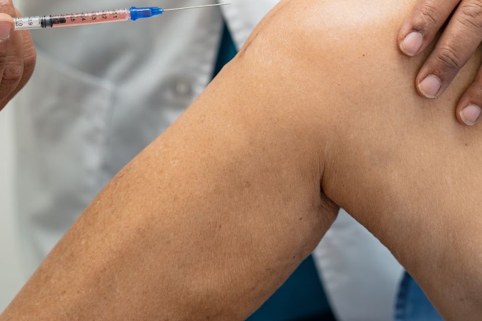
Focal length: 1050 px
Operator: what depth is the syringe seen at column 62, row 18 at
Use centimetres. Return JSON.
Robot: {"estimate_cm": 60.3}
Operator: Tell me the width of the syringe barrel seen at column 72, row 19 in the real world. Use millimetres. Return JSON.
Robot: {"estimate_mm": 7}
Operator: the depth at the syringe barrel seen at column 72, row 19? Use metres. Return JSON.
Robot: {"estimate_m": 0.599}
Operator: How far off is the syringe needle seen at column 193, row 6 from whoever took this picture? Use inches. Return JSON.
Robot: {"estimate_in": 26.8}
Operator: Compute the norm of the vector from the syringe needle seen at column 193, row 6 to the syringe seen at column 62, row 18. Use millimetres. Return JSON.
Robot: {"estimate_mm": 107}
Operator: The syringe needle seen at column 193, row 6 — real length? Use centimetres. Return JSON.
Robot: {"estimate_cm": 4.2}
